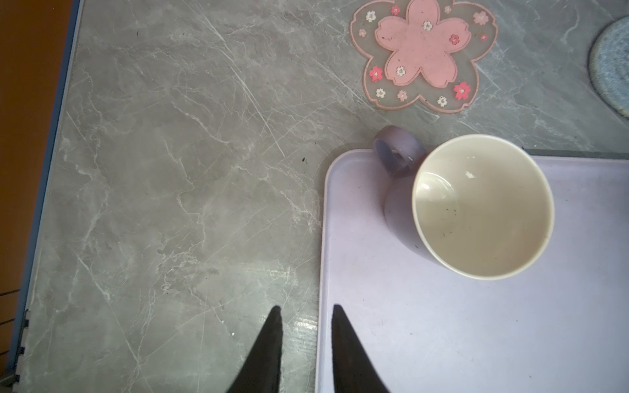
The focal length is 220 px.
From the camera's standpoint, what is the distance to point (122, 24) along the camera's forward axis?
273 millimetres

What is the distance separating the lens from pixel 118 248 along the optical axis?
0.819 ft

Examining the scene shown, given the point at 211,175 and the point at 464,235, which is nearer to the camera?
the point at 464,235

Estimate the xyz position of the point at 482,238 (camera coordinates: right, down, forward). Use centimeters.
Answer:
(14.2, 3.5, 17.8)

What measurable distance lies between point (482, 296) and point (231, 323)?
10.02 inches

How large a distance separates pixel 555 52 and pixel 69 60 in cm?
56.1

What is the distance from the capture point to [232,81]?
0.256 metres

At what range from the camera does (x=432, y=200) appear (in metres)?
0.222

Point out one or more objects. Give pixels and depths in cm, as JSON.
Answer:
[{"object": "lavender cup", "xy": [477, 207], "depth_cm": 19.5}]

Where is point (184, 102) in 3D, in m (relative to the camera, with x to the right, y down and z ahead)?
(-0.143, -0.099, 0.258)

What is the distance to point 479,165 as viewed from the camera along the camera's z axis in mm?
169

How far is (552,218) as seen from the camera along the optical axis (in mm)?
137

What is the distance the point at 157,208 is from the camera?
25.0 centimetres

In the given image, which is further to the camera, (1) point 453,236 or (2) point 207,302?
(2) point 207,302

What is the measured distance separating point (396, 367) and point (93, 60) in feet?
1.557

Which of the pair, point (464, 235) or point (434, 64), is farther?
point (434, 64)

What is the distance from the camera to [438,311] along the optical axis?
21.7cm

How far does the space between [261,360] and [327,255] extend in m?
0.167
